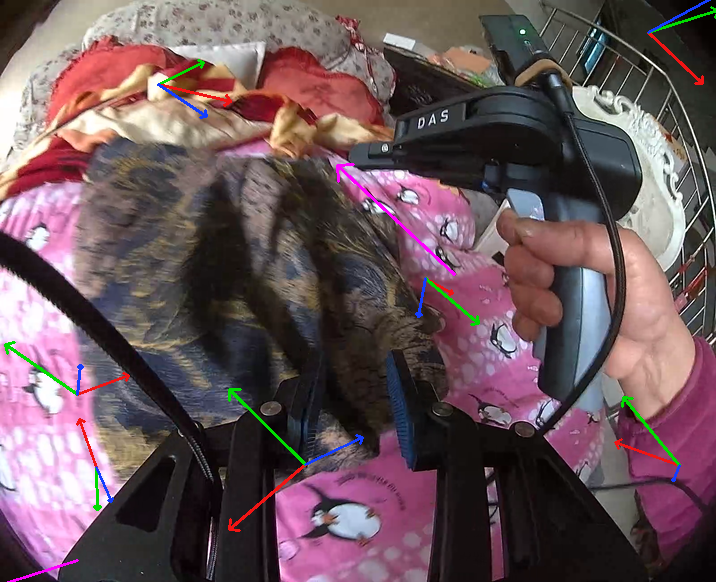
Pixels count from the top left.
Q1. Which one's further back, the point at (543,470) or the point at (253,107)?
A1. The point at (253,107), it's more distant.

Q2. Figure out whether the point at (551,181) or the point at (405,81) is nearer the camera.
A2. It's the point at (551,181).

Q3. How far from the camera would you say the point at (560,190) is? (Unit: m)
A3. It's roughly 0.092 metres from the lens.

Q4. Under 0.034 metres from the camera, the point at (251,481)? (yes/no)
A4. no

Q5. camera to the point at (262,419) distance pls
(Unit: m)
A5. Depth: 0.065 metres.

